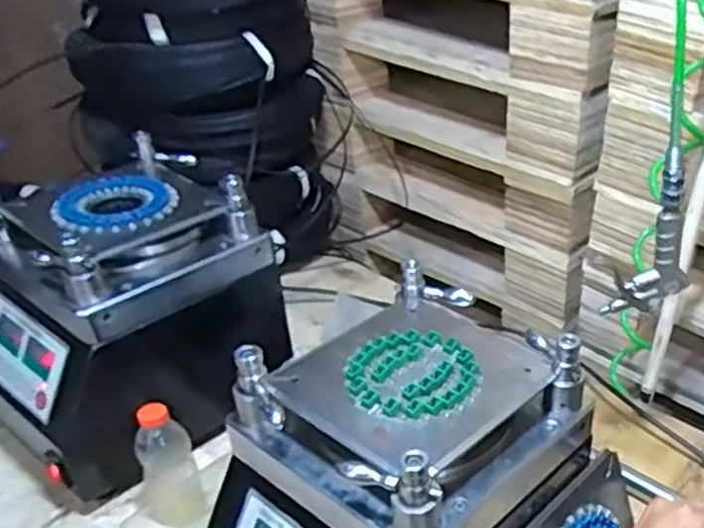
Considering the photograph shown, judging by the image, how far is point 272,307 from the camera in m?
0.973

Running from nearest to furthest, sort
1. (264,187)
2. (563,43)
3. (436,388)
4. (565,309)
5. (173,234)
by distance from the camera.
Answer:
(436,388)
(173,234)
(563,43)
(565,309)
(264,187)

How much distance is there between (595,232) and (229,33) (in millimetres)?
566

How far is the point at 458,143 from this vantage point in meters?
1.195

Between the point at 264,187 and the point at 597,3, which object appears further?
the point at 264,187

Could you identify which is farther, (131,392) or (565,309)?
(565,309)

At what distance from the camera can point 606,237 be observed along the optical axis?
1.017 metres

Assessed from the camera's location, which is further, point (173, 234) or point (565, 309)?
point (565, 309)

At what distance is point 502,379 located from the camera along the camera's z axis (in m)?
0.579

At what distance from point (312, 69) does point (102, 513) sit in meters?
0.741

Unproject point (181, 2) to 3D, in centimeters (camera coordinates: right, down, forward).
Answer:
(-20.5, -33.2, 111.4)

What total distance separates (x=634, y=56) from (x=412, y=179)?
1.612ft

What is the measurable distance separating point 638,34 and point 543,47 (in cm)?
13.5

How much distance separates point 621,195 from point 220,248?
517 millimetres

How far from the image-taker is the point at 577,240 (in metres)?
1.079

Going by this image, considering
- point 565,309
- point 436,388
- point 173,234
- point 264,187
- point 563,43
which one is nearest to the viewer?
point 436,388

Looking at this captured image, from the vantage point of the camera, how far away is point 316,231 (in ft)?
4.262

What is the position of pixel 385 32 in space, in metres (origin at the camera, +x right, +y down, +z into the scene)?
(0.063, -0.353, 1.239)

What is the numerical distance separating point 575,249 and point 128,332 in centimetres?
61.3

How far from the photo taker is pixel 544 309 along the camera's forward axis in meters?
1.191

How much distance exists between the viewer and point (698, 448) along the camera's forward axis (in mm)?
842

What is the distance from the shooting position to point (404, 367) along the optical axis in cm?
60.3

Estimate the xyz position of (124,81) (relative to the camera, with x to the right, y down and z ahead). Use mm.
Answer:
(-289, -237, 1157)
